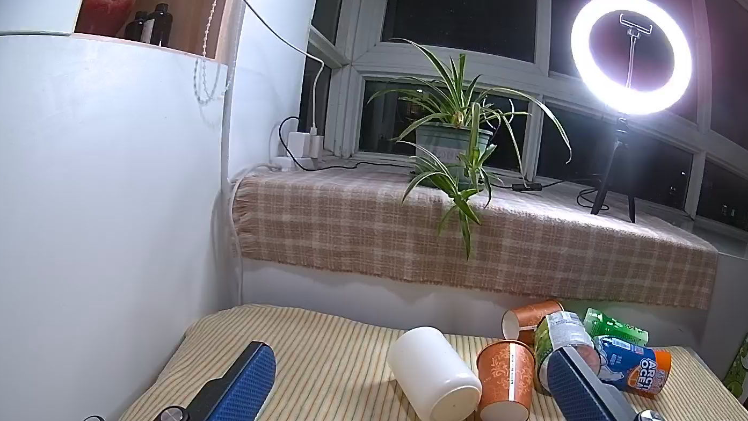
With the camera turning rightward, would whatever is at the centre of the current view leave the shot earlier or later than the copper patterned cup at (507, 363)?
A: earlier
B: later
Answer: A: earlier
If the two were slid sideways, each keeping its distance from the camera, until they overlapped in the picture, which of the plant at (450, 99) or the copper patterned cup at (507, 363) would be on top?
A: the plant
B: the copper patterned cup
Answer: B: the copper patterned cup
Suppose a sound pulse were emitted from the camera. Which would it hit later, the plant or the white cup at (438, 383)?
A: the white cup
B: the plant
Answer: B: the plant
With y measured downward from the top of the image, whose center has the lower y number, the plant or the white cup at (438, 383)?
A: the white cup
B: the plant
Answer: B: the plant
